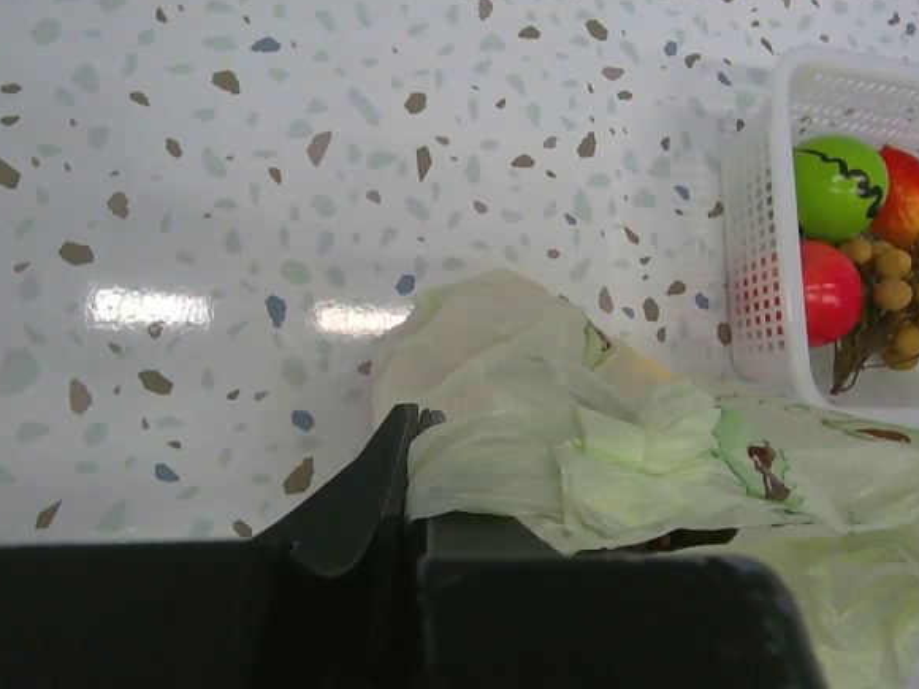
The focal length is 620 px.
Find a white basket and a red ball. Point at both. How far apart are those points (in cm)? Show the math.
White basket: pixel (759, 230), depth: about 45.3 cm
Red ball: pixel (827, 290), depth: about 43.4 cm
Offset in the image plane: about 6.0 cm
Depth offset = 45.3 - 43.4 = 1.9 cm
Straight-line distance = sqrt(offset in the image plane^2 + depth offset^2) = sqrt(6.0^2 + 1.9^2) = 6.3 cm
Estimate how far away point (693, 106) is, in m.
0.522
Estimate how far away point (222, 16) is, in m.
0.416
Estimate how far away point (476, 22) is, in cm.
47.2
